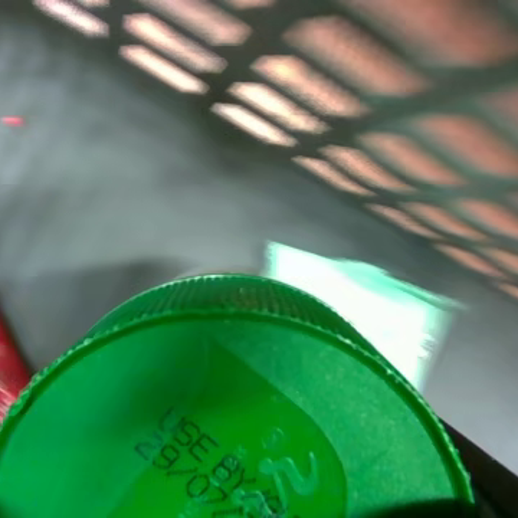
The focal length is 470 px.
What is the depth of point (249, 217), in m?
0.196
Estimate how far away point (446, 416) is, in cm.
23.3
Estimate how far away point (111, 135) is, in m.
0.182
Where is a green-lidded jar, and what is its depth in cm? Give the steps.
Position in the image: (223, 409)
Endpoints: (22, 396), (419, 396)
Apparent size = 419 − 22 = 397 px
Real size ≈ 5.0 cm
Distance from the camera = focal length × real size ÷ apparent size = 470 × 5.0 ÷ 397 = 5.9 cm
